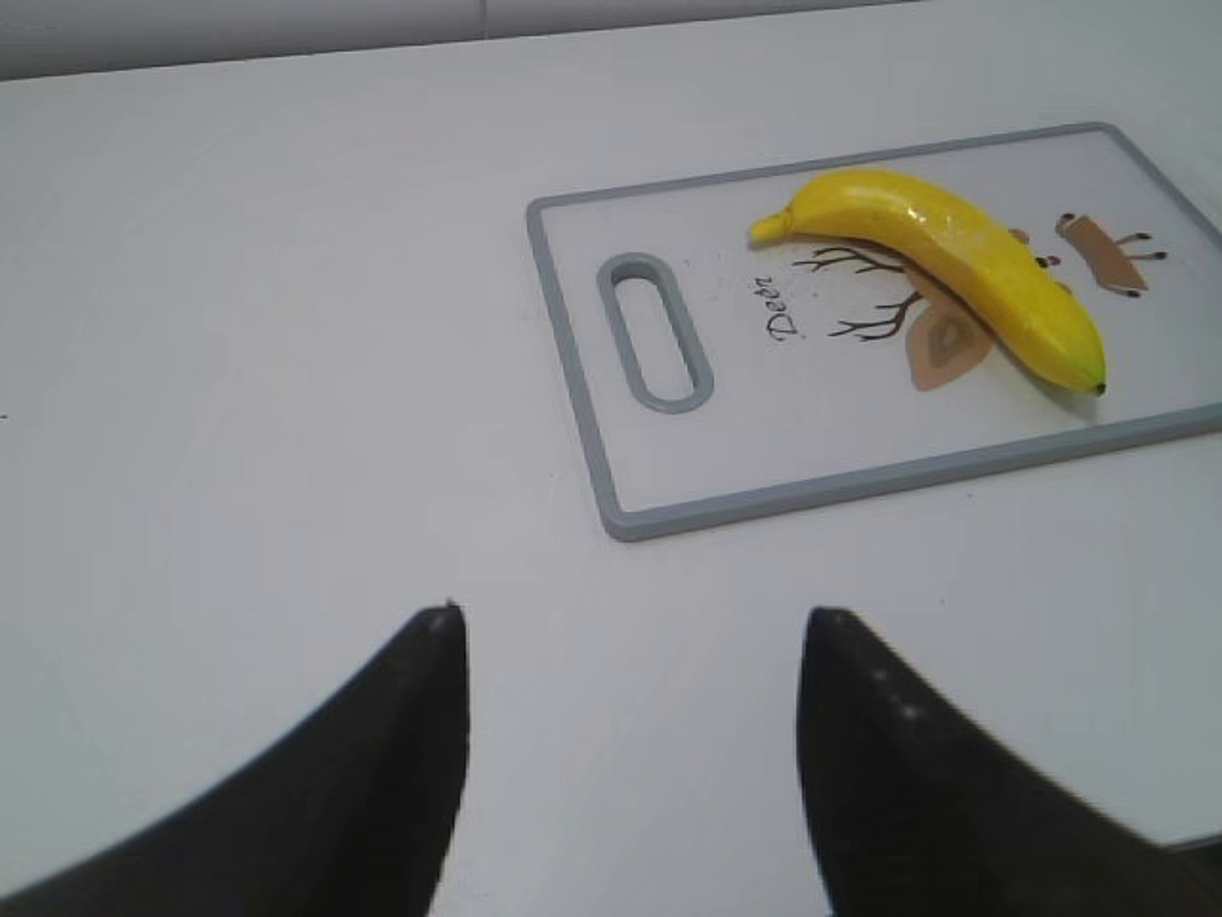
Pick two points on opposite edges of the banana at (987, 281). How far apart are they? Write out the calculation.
Actual size ≈ 16.0 cm
Opposite edges: (799, 193), (1096, 332)
Apparent size = √((1096 - 799)² + (332 - 193)²) = 328 px
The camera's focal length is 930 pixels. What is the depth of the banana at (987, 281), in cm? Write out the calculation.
Depth = focal length · actual size / apparent size = 930 · 16.0 / 328 = 45.4 cm
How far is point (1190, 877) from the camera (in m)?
0.065
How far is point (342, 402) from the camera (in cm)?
44.1
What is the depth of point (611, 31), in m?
0.650
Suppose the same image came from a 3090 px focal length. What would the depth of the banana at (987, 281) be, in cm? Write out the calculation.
Depth = focal length · actual size / apparent size = 3090 · 16.0 / 328 = 150.7 cm
